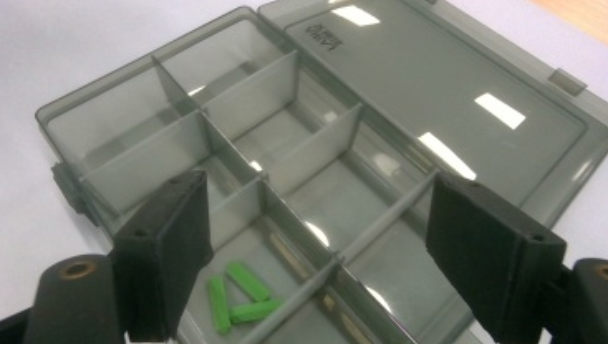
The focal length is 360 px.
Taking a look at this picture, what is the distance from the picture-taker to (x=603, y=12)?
1.061 ft

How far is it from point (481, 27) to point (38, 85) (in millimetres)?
312

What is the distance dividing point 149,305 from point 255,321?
0.364ft

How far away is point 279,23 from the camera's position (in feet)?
0.866

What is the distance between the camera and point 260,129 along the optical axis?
0.216 m

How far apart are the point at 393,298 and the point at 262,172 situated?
8.8 centimetres

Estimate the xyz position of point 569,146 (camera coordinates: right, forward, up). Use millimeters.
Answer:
(161, 227, 16)

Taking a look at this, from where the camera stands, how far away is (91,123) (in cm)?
18.7

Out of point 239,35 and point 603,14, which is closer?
point 239,35

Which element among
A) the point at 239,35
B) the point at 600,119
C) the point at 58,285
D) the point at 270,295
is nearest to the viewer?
the point at 58,285

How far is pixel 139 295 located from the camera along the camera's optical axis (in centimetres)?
6.5

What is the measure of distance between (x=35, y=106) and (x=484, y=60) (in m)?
0.299

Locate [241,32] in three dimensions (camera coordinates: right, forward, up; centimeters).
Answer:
(-3.8, 21.5, 8.5)

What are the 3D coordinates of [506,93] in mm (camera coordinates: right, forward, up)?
(133, 244, 52)

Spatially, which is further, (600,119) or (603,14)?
(603,14)

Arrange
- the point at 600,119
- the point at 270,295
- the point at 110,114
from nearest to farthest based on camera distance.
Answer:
the point at 270,295, the point at 110,114, the point at 600,119

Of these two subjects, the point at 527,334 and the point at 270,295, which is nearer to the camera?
the point at 527,334

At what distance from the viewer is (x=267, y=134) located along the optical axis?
214 millimetres

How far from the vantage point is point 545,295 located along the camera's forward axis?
0.227 feet

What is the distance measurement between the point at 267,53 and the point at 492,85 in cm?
15.2

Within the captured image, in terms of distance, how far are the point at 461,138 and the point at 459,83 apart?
0.045m

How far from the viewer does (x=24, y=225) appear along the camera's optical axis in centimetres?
18.0

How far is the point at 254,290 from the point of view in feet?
0.558
